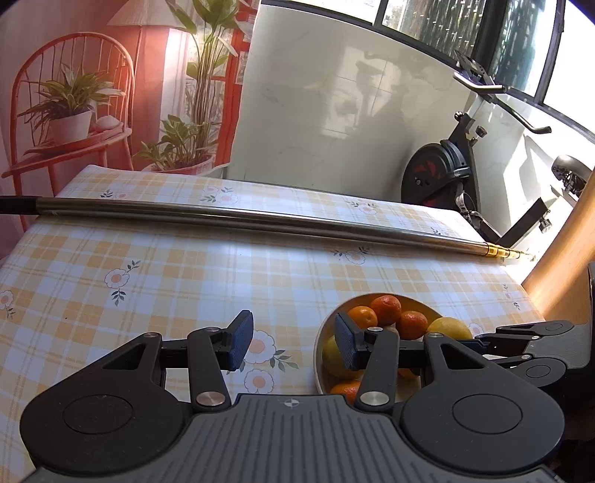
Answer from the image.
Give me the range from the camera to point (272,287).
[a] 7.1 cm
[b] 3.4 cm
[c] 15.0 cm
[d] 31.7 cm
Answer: d
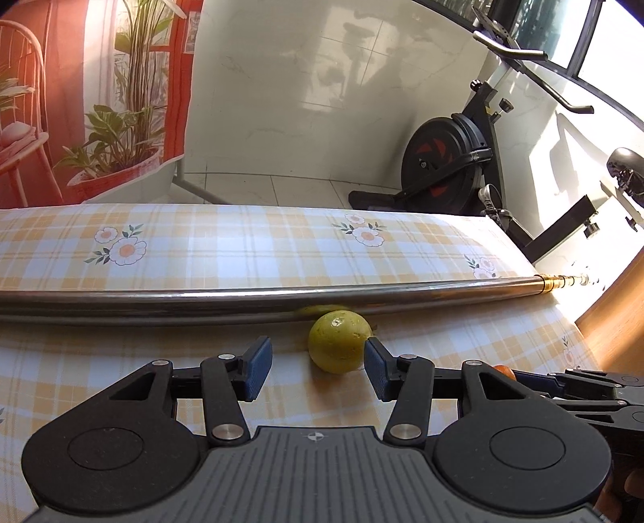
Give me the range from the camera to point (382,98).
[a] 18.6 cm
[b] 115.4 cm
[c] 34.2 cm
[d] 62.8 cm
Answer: b
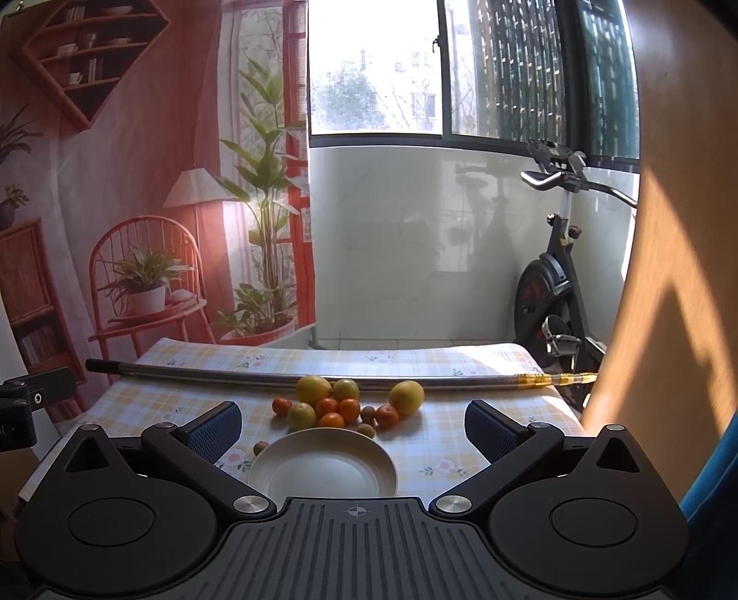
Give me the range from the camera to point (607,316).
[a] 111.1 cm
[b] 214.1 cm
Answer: a
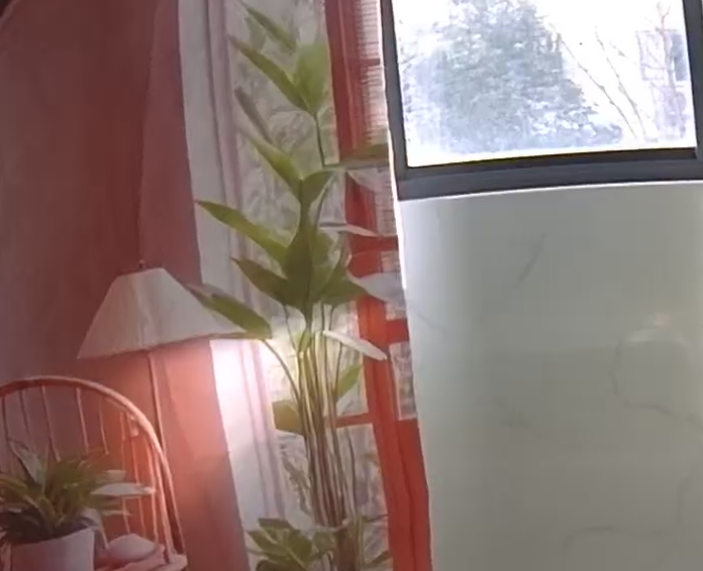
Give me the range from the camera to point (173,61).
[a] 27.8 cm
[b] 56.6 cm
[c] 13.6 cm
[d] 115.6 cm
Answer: d
